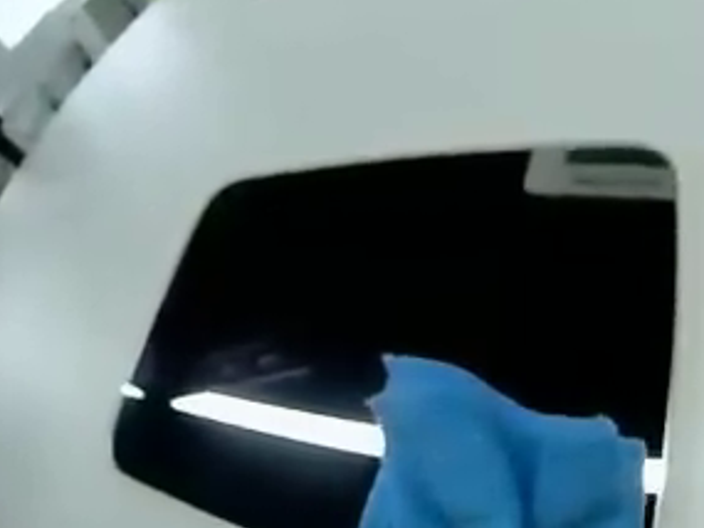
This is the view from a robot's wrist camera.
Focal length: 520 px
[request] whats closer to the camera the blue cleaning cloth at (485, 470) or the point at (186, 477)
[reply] The blue cleaning cloth at (485, 470) is closer.
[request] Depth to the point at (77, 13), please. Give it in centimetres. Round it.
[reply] About 388 cm.
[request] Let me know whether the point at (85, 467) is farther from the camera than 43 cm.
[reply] No.
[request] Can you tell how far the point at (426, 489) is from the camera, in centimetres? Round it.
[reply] The camera is 11 cm from the point at (426, 489).
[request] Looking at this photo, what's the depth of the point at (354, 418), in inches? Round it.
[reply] 7 in, roughly.
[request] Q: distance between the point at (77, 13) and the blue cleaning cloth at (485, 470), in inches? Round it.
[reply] The distance is about 203 in.
